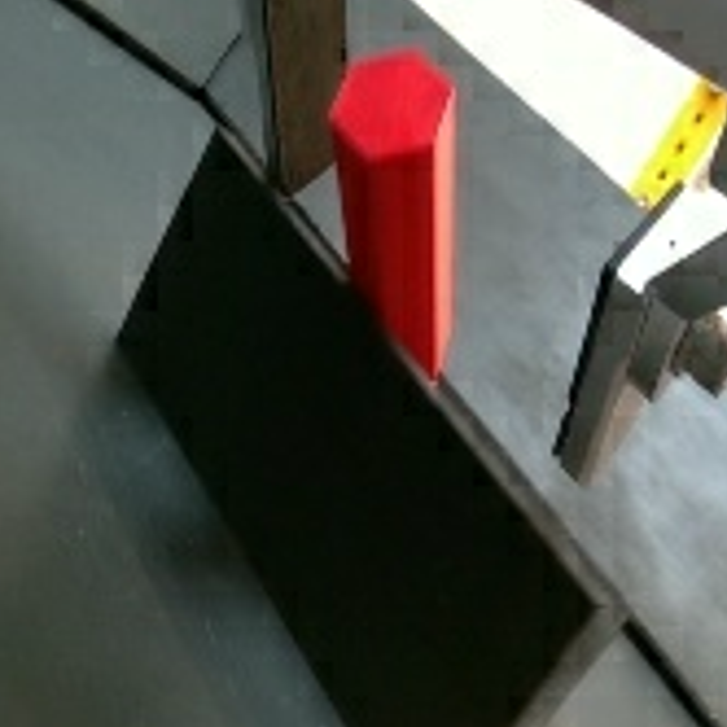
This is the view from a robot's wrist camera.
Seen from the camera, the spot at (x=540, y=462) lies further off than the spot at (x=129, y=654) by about 254mm.
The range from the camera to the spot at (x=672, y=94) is 540mm.
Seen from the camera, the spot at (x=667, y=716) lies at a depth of 278mm.
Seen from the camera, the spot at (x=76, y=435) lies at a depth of 139mm.
